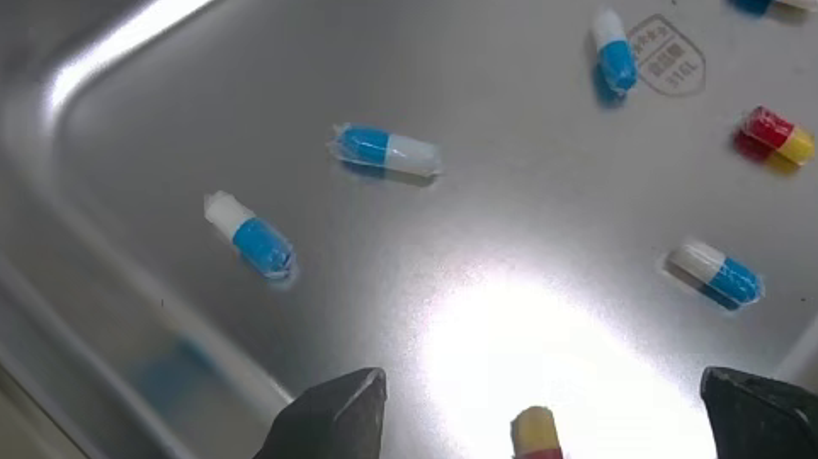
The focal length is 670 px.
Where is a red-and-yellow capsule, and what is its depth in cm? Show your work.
Position in the image: (766, 126)
Endpoints: (749, 116), (811, 154)
Span in pixels = √((811 - 749)² + (154 - 116)²) = 73 px
True span ≈ 1.8 cm
Depth = focal length · true span / span in pixels = 670 · 1.8 / 73 = 16.5 cm
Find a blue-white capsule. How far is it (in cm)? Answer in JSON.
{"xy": [618, 67], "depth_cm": 16.0}
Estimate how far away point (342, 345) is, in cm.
13.7
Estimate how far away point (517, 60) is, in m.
0.16
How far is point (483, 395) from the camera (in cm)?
13.8
